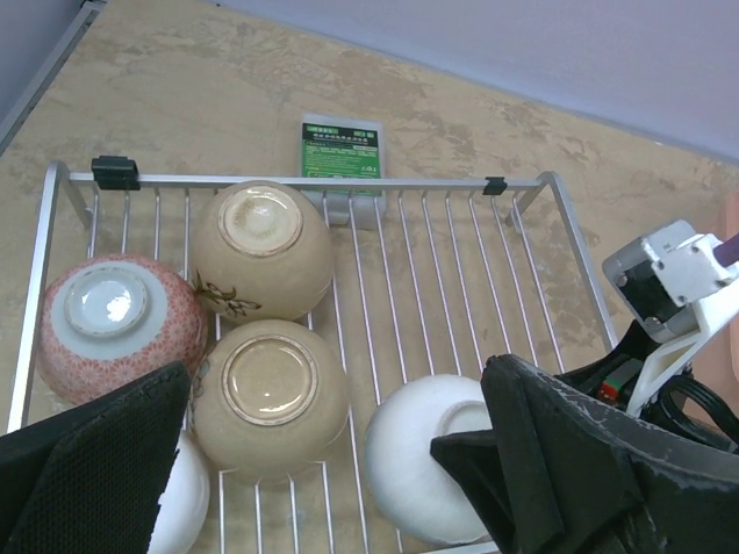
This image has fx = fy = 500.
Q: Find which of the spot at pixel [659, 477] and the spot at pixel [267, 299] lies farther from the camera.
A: The spot at pixel [267, 299].
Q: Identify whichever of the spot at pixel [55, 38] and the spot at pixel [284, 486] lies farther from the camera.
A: The spot at pixel [55, 38].
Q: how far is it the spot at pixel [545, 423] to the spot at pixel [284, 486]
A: About 315 millimetres.
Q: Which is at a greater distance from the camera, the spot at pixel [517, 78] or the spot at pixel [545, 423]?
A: The spot at pixel [517, 78].
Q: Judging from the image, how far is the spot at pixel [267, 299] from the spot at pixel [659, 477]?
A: About 311 millimetres.
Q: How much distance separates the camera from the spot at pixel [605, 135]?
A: About 638 millimetres.
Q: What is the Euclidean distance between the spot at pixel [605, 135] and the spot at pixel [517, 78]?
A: About 135 millimetres.
